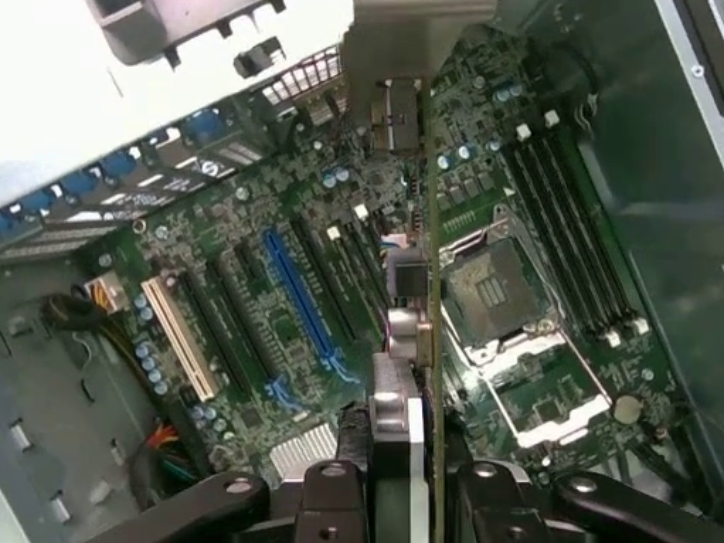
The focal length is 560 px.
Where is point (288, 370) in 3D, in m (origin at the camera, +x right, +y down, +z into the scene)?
(-0.049, 0.066, 0.375)

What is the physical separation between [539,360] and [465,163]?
141mm

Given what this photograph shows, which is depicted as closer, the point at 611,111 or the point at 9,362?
the point at 9,362

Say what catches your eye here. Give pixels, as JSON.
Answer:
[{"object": "gpu", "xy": [411, 281]}]

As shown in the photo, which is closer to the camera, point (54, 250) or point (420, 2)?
point (420, 2)

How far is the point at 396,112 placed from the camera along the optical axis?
0.12 meters

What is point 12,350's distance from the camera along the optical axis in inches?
10.84

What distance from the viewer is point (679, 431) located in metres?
0.39

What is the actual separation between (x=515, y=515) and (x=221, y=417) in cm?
31.7

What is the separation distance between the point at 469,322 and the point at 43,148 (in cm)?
26.3

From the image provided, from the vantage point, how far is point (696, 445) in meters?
0.39

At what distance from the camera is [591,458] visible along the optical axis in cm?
38.3

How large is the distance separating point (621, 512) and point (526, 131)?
0.29 m

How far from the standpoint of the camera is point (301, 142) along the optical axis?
14.22 inches

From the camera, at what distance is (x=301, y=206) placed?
365 millimetres

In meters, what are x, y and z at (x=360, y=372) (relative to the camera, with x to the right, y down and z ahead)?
(-0.001, 0.067, 0.374)

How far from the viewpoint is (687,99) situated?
8.69 inches

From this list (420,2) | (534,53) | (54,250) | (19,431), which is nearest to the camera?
(420,2)
